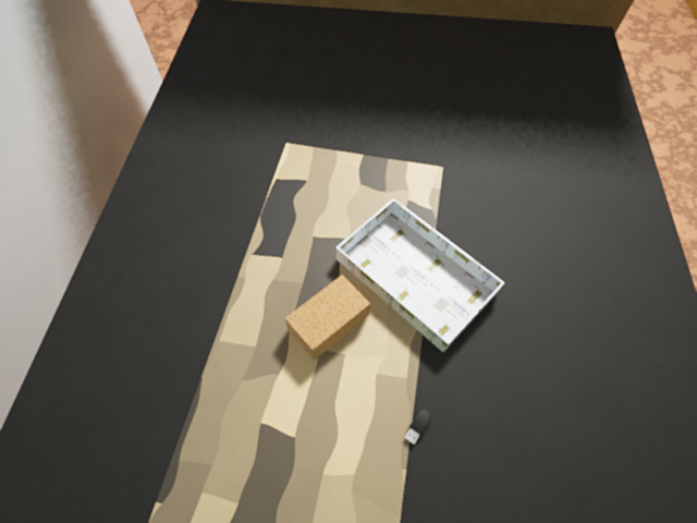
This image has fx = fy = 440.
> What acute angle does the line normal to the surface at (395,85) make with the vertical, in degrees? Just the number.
0
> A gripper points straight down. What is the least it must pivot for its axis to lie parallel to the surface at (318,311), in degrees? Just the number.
90
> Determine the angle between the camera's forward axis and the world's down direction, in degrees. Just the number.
30
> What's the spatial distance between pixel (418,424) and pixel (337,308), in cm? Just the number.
15.6
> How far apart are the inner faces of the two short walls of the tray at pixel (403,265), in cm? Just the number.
17.9
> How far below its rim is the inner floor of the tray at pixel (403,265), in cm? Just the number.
2.9
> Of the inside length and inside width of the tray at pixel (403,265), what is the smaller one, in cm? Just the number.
10.7
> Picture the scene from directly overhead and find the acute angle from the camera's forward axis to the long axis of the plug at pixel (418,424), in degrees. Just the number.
34
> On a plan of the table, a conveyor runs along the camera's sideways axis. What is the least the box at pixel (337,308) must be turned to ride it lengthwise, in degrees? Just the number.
41
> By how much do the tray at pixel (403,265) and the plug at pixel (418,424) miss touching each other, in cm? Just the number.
7.4
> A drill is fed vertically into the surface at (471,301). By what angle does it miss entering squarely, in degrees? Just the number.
0
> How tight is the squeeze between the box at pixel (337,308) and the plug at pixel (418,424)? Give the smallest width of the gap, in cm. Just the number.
12.3
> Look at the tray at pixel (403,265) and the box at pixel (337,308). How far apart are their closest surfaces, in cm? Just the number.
2.5
